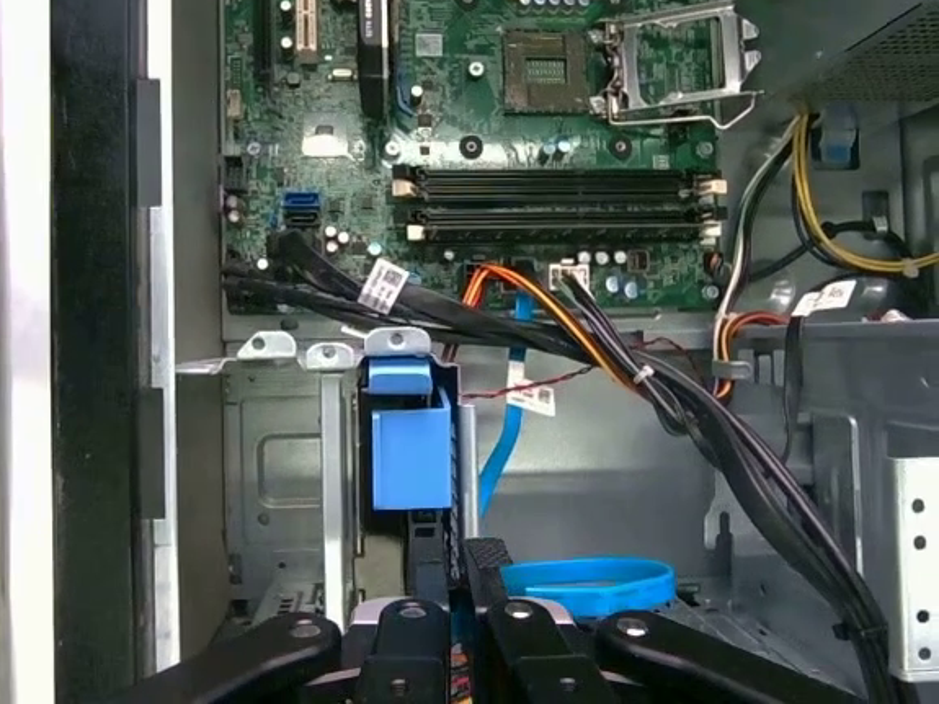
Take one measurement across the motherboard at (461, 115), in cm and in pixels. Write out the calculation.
True span ≈ 22.9 cm
Opposite edges: (224, 115), (696, 115)
Apparent span = 696 - 224 = 472 px
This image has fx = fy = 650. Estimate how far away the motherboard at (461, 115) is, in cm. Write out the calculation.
Depth = focal length · true span / apparent span = 650 · 22.9 / 472 = 31.5 cm
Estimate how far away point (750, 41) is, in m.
0.304
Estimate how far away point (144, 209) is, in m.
0.158
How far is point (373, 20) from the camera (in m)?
0.248
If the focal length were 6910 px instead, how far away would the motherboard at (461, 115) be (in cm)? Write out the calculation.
Depth = focal length · true span / apparent span = 6910 · 22.9 / 472 = 335.3 cm
